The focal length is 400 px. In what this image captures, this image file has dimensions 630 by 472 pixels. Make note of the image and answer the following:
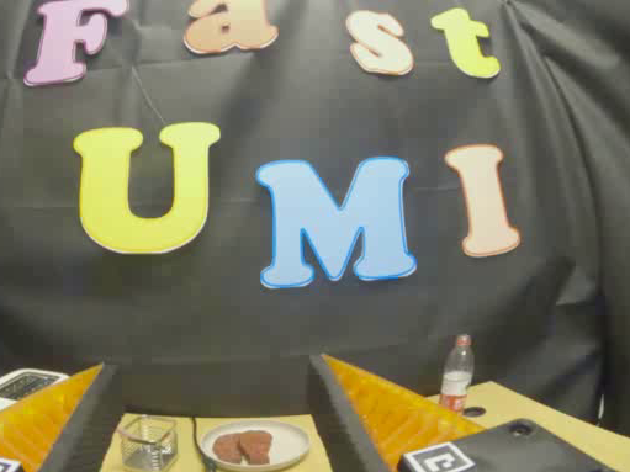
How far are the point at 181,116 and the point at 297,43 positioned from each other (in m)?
0.41

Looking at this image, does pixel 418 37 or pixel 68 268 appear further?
pixel 418 37

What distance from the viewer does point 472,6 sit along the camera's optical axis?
116.6 cm

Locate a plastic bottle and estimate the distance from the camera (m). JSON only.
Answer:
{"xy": [455, 375], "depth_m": 0.780}

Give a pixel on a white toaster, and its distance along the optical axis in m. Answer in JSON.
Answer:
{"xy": [11, 391], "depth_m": 0.493}

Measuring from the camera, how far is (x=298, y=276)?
0.93 meters

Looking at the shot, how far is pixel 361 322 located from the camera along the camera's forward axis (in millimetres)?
947

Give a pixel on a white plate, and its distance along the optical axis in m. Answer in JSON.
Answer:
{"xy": [254, 446], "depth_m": 0.689}

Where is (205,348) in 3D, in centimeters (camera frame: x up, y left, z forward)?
(-30.4, 24.1, 86.9)

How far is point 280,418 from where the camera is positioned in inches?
34.70

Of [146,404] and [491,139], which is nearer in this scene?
[146,404]

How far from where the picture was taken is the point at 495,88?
3.678ft

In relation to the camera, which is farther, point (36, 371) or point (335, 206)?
point (335, 206)

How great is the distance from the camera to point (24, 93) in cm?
79.2

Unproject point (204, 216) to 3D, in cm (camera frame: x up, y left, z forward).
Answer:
(5.1, 25.6, 88.8)

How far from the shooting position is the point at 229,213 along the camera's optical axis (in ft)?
2.96

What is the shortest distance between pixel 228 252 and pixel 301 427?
50.6cm

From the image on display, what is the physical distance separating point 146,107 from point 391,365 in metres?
0.97

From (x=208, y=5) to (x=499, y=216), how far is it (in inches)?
42.63

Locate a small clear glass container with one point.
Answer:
(148,444)

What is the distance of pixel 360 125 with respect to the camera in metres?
1.00
